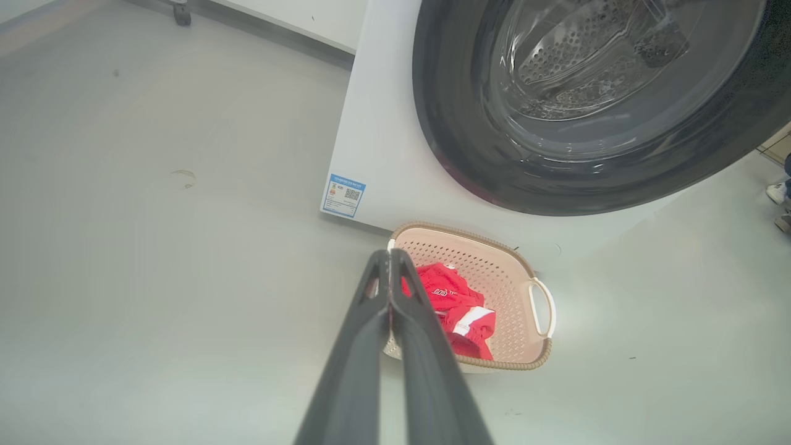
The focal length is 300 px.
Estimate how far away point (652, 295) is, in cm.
93.6
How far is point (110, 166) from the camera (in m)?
0.589
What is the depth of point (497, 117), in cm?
43.9
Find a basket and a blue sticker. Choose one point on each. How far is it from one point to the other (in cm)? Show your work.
Basket: pixel (495, 271), depth ≈ 64.5 cm
Blue sticker: pixel (344, 189), depth ≈ 60.2 cm
Offset across the image ≈ 35.5 cm
Depth offset = 64.5 − 60.2 = 4.3 cm
Distance = √(offset across the image² + depth offset²) = √(35.5² + 4.3²) = 35.8 cm
